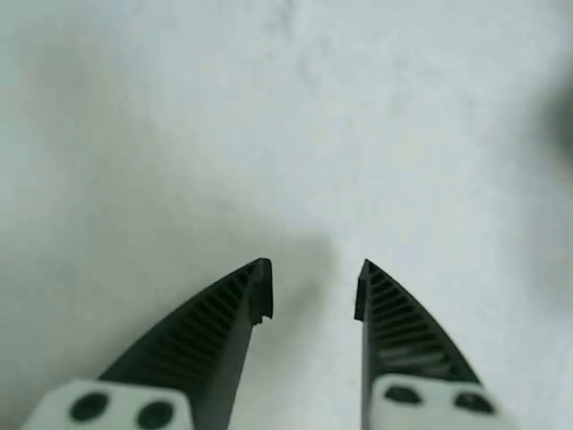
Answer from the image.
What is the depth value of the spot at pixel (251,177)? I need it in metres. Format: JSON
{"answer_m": 0.16}
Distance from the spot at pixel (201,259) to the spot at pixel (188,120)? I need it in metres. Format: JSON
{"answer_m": 0.05}
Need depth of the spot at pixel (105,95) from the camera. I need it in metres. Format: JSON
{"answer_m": 0.16}
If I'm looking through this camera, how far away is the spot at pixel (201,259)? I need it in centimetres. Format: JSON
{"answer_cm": 16}
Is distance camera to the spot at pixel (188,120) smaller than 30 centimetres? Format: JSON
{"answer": true}
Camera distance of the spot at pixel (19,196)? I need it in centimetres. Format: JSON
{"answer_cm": 15}
